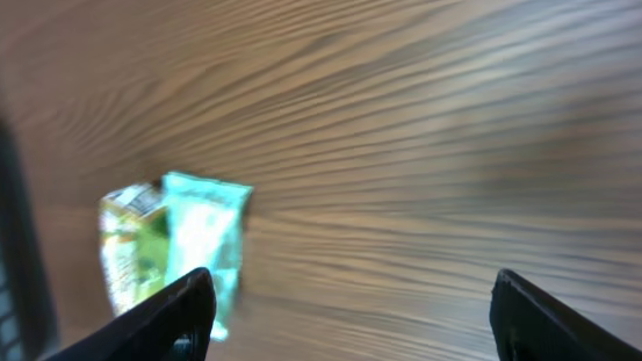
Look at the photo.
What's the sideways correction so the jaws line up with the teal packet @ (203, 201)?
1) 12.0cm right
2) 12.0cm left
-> 2)
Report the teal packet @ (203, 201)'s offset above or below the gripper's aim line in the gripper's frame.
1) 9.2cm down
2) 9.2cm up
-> 1)
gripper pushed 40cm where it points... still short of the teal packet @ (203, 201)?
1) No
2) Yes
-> 1)
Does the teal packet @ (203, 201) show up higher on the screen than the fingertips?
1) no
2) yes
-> 2)
